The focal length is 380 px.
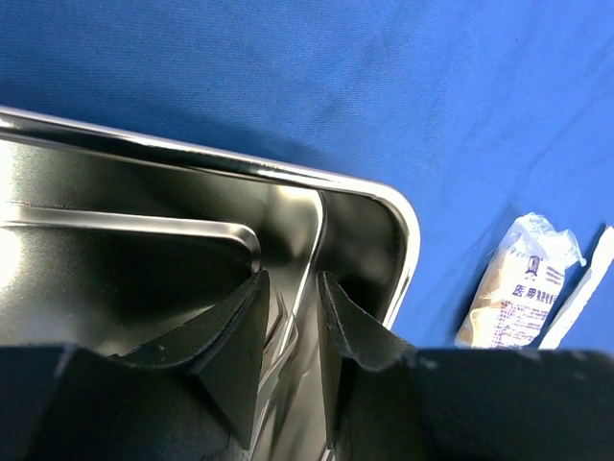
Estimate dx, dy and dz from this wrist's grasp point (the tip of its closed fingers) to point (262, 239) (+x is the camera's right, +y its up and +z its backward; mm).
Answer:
(-11, 15, 8)

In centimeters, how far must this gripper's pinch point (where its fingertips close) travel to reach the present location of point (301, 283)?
1.5

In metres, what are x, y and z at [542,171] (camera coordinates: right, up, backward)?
(0.143, 0.038, -0.225)

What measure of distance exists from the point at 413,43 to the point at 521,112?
8.7cm

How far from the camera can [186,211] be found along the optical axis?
121mm

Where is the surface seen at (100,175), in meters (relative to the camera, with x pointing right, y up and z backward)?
(-0.057, 0.017, -0.105)

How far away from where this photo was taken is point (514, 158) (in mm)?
206

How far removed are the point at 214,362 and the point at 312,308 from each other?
0.325 feet

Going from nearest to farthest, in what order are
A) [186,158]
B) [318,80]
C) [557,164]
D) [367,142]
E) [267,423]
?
[186,158], [318,80], [367,142], [267,423], [557,164]

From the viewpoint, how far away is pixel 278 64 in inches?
4.70

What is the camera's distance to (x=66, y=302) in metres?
0.11

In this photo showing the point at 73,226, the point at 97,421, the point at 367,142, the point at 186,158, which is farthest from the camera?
the point at 367,142

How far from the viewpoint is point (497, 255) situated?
231 millimetres

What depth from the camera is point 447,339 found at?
25.0 cm

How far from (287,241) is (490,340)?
0.16 meters

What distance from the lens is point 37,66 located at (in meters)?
0.09

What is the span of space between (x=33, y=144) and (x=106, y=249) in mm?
34

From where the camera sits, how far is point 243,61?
114mm

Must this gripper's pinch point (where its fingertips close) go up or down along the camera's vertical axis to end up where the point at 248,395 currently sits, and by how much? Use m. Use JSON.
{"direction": "down", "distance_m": 0.027}

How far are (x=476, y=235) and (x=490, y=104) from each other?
7.5cm

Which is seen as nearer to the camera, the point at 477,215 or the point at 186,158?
the point at 186,158

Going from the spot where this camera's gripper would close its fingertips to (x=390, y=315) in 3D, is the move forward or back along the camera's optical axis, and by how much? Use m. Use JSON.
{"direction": "back", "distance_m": 0.023}

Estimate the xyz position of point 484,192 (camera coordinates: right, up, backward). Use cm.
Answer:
(9.8, 2.3, -20.4)

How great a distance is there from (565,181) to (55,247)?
28.1 centimetres

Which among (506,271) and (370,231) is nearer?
(370,231)

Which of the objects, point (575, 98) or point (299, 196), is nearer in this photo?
point (299, 196)

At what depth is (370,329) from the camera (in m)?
0.09
